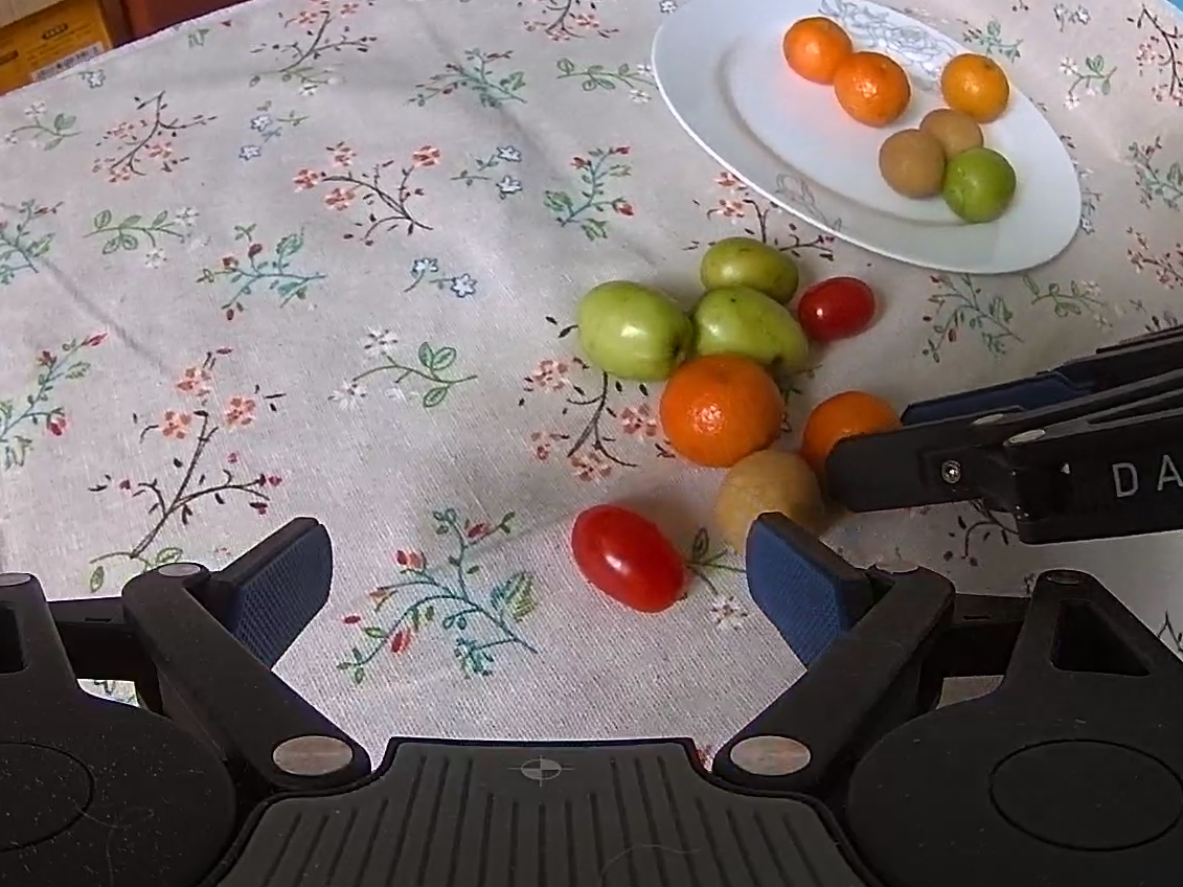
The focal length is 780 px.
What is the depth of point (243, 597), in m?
0.105
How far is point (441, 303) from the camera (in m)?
0.244
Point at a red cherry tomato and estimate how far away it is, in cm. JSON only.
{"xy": [620, 549], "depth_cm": 17.9}
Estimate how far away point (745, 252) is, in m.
0.236
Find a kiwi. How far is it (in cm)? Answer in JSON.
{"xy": [910, 157], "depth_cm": 27.1}
